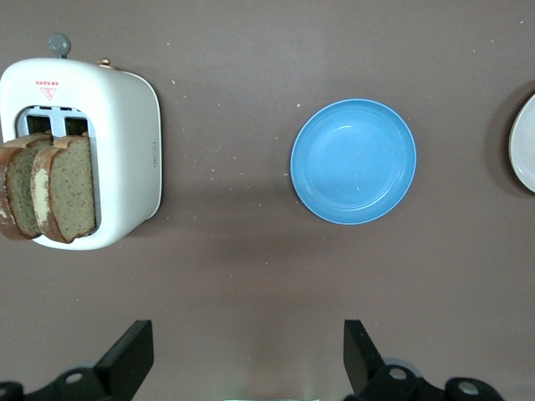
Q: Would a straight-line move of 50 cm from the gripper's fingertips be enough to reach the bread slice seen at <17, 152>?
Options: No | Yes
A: Yes
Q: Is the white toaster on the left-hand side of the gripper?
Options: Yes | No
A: Yes
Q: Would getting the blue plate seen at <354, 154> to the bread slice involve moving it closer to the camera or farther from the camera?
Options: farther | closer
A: closer
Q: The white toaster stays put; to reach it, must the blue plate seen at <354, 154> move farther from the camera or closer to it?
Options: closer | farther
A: closer
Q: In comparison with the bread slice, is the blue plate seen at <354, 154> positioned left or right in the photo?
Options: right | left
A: right
